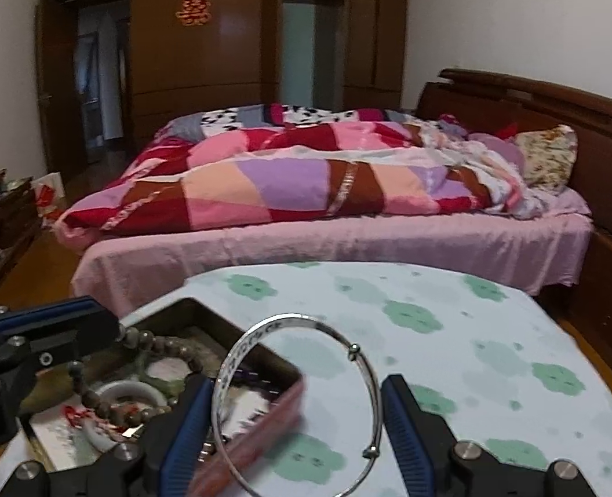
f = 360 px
the spot at [534, 432] range from camera: 9 inches
the green-flowered white cloth at [477, 349] depth value: 13 inches
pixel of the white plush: can't see any white plush
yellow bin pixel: not found
the spot at [315, 189] depth: 38 inches
Euclidean distance the patchwork quilt at [303, 185] to the spot at [105, 231]: 22 inches
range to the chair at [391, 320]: not visible
